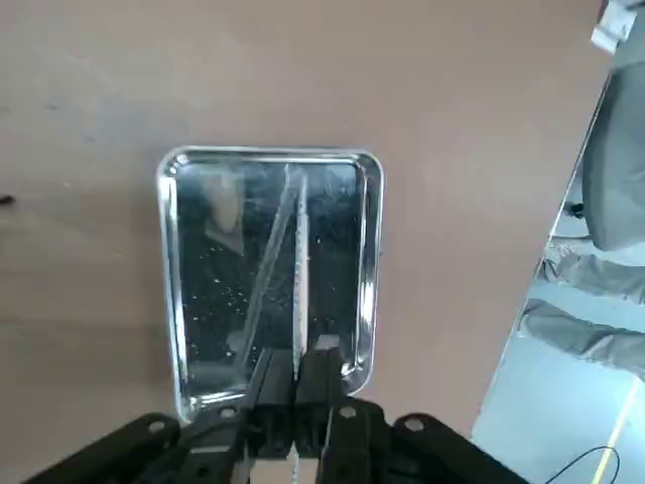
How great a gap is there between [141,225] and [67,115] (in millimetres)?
100

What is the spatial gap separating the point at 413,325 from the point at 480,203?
0.17m

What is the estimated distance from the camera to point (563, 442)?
2.09 metres

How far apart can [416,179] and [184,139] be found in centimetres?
23.6

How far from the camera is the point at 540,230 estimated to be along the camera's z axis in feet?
1.65

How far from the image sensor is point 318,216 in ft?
1.28

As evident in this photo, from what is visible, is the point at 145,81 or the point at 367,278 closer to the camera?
the point at 145,81

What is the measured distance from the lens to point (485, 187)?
454 millimetres

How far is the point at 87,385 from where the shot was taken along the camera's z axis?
1.153 feet

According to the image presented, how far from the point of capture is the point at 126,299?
346mm

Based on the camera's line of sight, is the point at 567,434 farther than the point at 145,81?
Yes

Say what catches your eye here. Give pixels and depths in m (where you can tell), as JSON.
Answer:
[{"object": "mat", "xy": [298, 251]}, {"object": "shiny tray", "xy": [374, 251], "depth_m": 0.419}]

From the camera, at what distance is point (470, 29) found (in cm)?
39.9

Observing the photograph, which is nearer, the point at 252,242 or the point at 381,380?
the point at 252,242

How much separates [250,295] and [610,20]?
1.706 ft

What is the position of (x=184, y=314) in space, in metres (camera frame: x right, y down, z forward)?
(-0.131, 0.063, 0.363)

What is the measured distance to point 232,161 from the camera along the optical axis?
348 millimetres

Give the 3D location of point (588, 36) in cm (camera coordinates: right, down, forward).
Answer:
(30.8, -24.5, 45.3)
